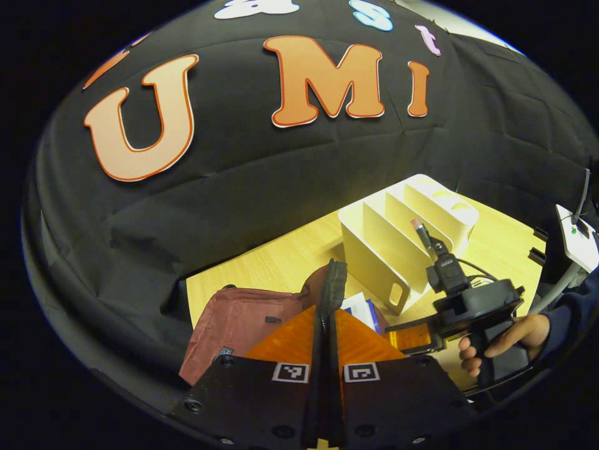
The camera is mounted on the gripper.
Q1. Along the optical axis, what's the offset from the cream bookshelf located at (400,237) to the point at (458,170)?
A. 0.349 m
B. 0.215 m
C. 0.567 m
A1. C

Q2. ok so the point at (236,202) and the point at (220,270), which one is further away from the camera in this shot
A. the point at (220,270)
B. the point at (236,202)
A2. A

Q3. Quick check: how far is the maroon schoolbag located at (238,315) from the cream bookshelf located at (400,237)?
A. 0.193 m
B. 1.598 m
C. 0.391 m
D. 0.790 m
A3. C

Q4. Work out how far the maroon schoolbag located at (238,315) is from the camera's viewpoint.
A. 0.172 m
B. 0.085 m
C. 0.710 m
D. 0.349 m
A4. D

